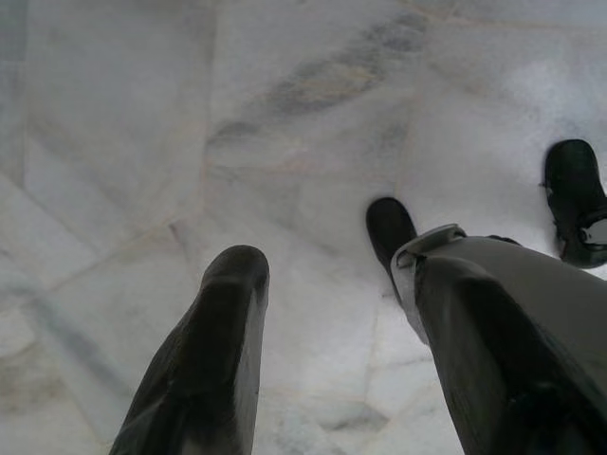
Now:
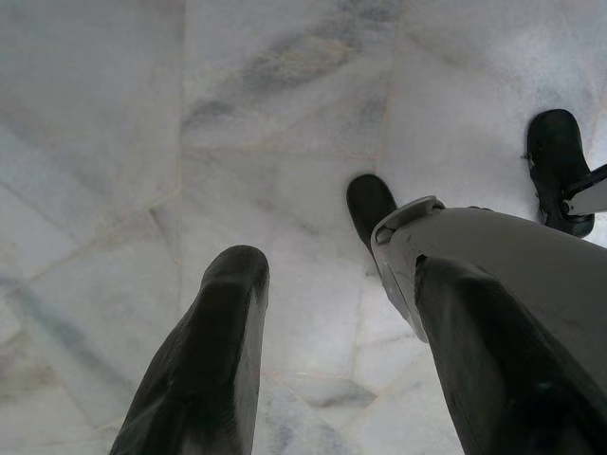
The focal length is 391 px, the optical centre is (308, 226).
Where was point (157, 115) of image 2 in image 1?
[183, 133]
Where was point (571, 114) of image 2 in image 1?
[588, 144]
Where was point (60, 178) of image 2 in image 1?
[84, 191]
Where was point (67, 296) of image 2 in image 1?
[83, 308]
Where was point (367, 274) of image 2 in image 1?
[383, 295]
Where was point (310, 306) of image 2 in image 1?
[326, 326]
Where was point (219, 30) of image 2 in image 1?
[247, 55]
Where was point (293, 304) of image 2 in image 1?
[309, 324]
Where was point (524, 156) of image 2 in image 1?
[541, 185]
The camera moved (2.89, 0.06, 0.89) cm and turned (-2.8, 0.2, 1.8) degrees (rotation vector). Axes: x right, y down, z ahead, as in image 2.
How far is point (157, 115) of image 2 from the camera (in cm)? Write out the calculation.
Same point in image 1: (183, 133)
Lens distortion: small
Corrected for the turn = (183, 133) rotated by (2.8, -0.2, -1.8) degrees = (177, 117)
Parallax in x = 177 - 157 = 20 px
Pixels from centre = 177 - 308 = -131 px
Depth = (focal length * move right - pixels from centre * move ahead) / parallax = (391 * 2.89 - (-131) * 0.89) / 20 = (1129.99 - (-116.59)) / 20 = 1246.58 / 20 = 62.3 cm
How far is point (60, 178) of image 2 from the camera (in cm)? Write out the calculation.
Same point in image 1: (84, 191)
Lens distortion: small
Corrected for the turn = (84, 191) rotated by (2.8, -0.2, -1.8) degrees = (80, 179)
Parallax in x = 80 - 60 = 20 px
Pixels from centre = 80 - 308 = -228 px
Depth = (focal length * move right - pixels from centre * move ahead) / parallax = (391 * 2.89 - (-228) * 0.89) / 20 = (1129.99 - (-202.92)) / 20 = 1332.91 / 20 = 66.6 cm
